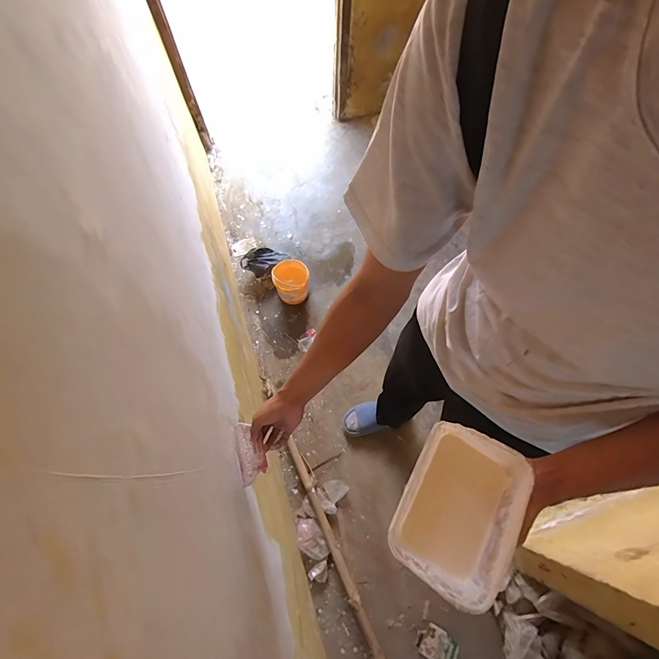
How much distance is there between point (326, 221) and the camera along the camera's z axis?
1708 mm

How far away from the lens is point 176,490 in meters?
0.390

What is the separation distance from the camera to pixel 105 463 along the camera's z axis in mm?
275

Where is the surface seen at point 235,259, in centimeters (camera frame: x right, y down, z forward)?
(-43.5, -32.6, 155.4)

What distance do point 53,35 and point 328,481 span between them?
1300 mm

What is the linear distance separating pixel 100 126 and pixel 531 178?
694mm

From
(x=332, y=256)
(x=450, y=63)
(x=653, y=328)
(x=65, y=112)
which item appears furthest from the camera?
(x=332, y=256)

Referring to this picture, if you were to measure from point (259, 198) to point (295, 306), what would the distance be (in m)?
0.626

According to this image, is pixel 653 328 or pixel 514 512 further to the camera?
pixel 514 512

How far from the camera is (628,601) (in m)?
0.702

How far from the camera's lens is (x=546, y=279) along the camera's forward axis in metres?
0.273

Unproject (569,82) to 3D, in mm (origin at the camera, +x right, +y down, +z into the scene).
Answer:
(124, -128, 174)

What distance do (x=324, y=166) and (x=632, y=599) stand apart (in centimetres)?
194.5

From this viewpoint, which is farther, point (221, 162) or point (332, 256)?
point (221, 162)

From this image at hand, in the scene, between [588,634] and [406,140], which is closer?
[406,140]

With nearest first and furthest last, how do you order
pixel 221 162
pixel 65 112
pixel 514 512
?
pixel 514 512, pixel 65 112, pixel 221 162

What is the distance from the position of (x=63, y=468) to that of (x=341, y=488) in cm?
115.7

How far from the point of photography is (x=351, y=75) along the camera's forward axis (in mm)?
1791

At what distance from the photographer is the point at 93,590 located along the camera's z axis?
21.3 centimetres

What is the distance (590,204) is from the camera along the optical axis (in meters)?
0.203

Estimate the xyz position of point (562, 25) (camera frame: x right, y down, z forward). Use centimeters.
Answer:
(11.6, -15.1, 16.7)

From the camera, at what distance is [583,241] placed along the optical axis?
0.223m

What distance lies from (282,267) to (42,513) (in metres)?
1.260
